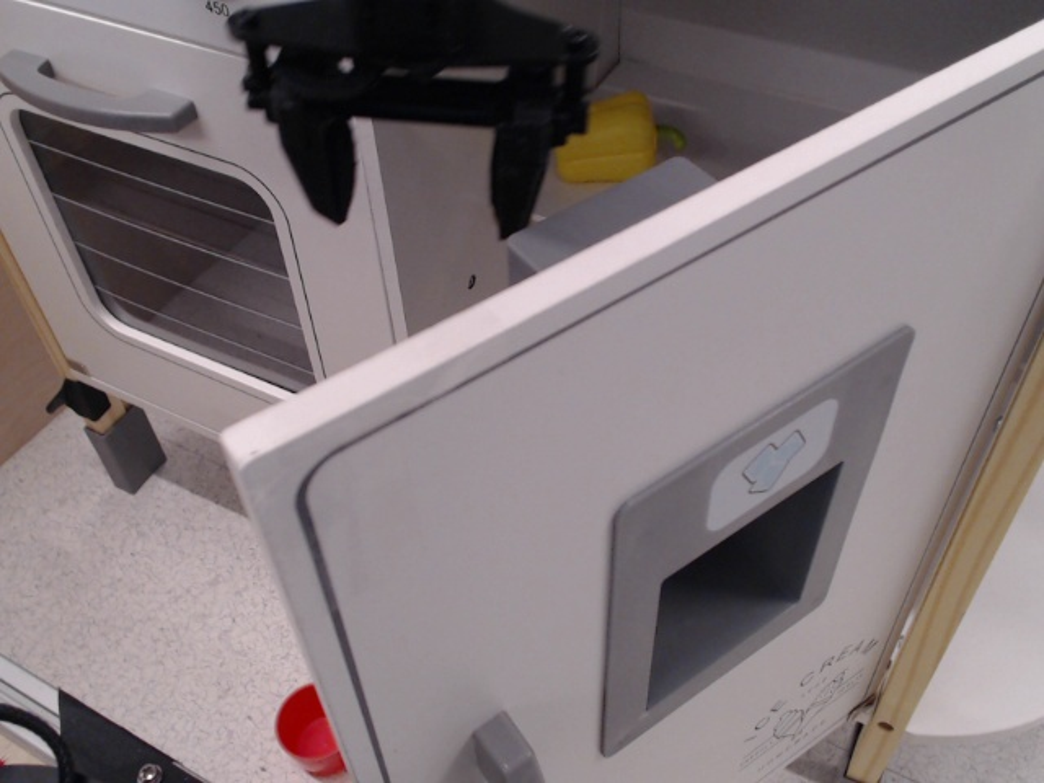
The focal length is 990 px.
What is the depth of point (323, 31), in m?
0.274
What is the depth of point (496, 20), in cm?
28.0
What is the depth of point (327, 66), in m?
0.294
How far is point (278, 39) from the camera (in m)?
0.272
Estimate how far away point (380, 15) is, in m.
0.259
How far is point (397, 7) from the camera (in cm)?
25.6
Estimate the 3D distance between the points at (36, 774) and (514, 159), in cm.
21.3
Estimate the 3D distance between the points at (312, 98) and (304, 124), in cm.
0.8
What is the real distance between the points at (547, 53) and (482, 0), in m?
0.029
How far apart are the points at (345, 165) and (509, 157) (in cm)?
6.3
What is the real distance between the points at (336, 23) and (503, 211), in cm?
7.3
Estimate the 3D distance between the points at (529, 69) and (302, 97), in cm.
6.5
